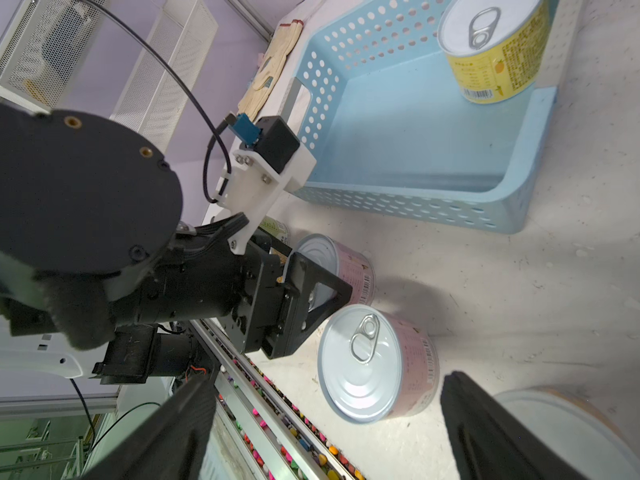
Between pixel (101, 289) and pixel (608, 217), the nearer to the camera turns out to be pixel (101, 289).
Seen from the camera, pixel (164, 240) lies at a depth of 10.0 centimetres.
Depth comparison of pixel (359, 387) and pixel (291, 50): the farther is pixel (291, 50).
The camera is separated from pixel (6, 236) by 7.5 centimetres.
The Euclidean distance from pixel (6, 236) to pixel (439, 232) measures 26.1 centimetres.
From the lens, pixel (439, 232) is about 24.7 centimetres away.
